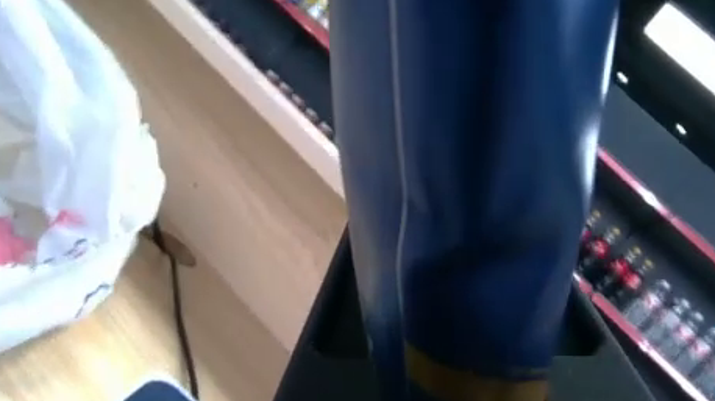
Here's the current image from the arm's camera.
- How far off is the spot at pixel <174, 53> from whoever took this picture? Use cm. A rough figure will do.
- Its depth is about 55cm.
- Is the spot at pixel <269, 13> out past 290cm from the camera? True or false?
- False
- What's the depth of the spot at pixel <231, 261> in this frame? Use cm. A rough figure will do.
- 53cm, roughly.
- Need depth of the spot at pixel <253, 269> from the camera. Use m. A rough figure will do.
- Looks like 0.52m.
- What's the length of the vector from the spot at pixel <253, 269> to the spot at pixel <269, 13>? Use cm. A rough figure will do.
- The distance is about 187cm.
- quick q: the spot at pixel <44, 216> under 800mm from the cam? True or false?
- True
